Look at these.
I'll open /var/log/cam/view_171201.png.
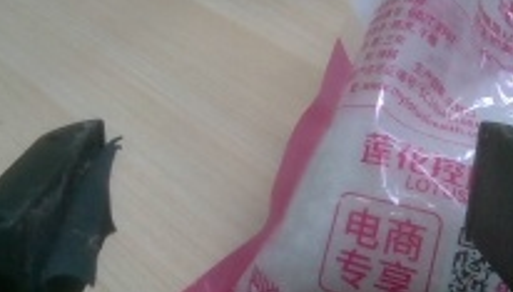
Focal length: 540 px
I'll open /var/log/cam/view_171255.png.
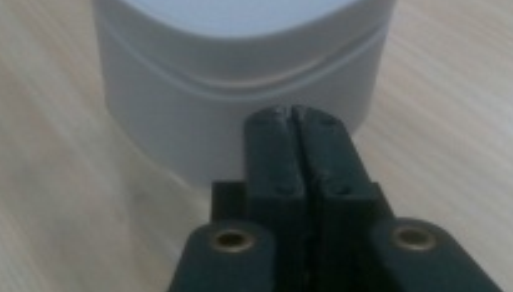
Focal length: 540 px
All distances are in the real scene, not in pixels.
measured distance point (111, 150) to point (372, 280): 192 millimetres
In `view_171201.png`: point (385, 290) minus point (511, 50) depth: -43 millimetres
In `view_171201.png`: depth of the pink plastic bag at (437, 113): 145 millimetres
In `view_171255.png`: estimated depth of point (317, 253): 83 millimetres
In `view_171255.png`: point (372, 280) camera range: 72 millimetres
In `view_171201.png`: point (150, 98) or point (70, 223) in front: point (70, 223)
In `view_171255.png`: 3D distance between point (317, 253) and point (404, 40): 257 millimetres
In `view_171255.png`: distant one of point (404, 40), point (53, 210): point (404, 40)
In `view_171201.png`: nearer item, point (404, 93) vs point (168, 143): point (404, 93)
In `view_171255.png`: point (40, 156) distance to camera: 239 millimetres
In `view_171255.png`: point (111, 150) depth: 245 millimetres
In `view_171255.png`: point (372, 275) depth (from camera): 72 millimetres
